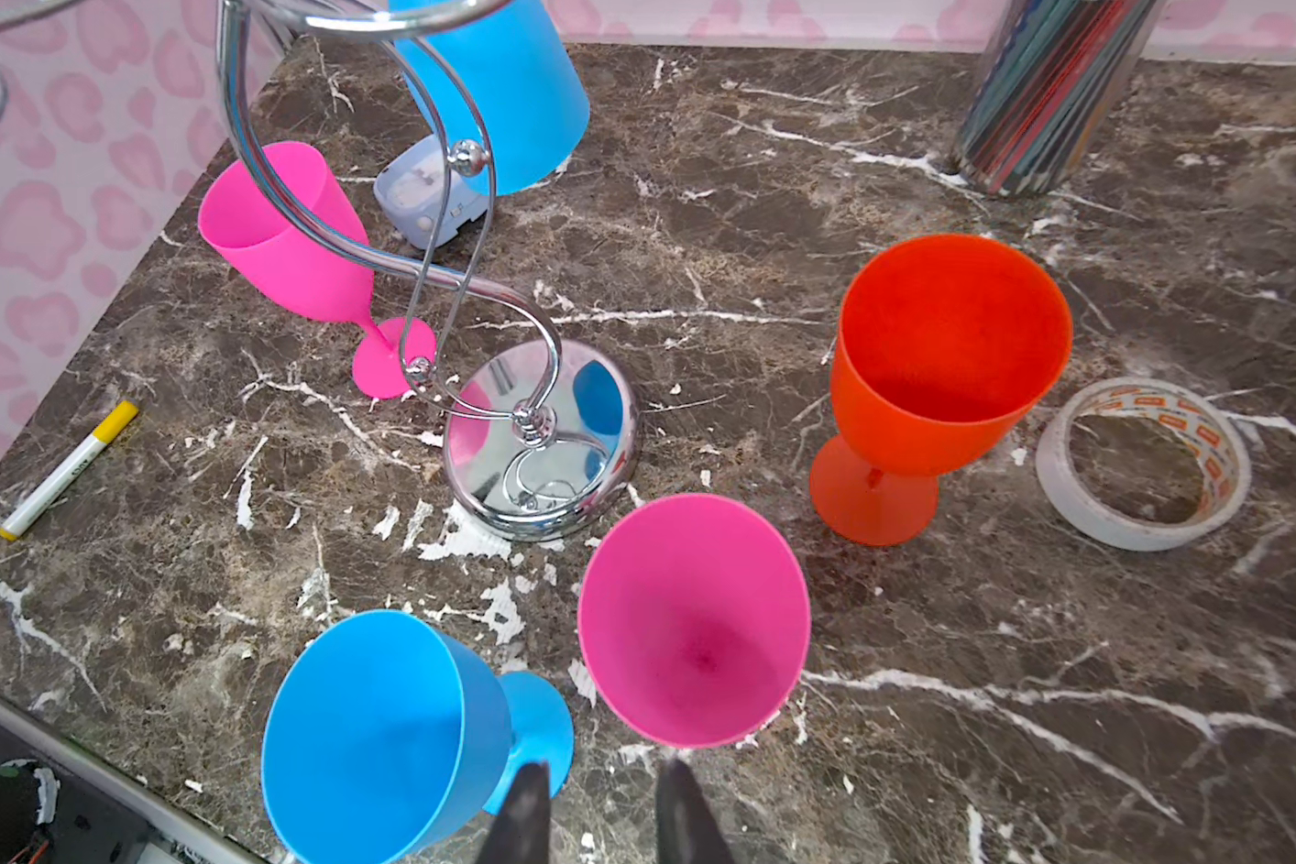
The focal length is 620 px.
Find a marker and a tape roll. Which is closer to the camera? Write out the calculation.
Marker: at (123, 414), depth ≈ 54.5 cm
Tape roll: at (1149, 399), depth ≈ 36.0 cm
Depths: 36.0 < 54.5
Closer to the camera: tape roll
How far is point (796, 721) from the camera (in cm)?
34.6
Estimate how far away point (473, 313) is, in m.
0.519
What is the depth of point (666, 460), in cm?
42.6
